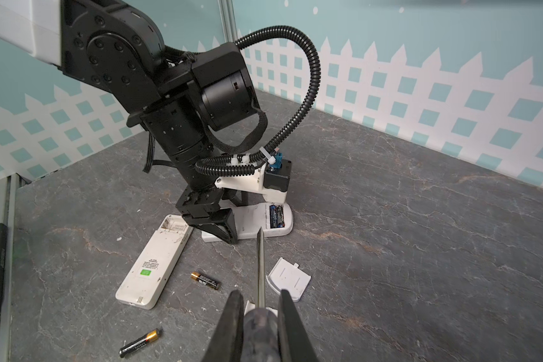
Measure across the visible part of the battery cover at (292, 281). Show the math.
True size ≈ 5.0 cm
Edge pixels: (272, 269), (305, 289)
Size in the image = √((305 − 272)² + (289 − 269)²) = 39 px
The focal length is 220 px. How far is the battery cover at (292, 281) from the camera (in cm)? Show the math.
Distance from the camera = focal length × true size / size in the image = 220 × 5.0 / 39 = 28.2 cm
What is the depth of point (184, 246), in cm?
34.5
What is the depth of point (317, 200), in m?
0.381
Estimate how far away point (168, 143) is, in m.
0.240
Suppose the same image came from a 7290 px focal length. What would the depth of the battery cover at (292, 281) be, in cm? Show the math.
Distance from the camera = focal length × true size / size in the image = 7290 × 5.0 / 39 = 934.6 cm
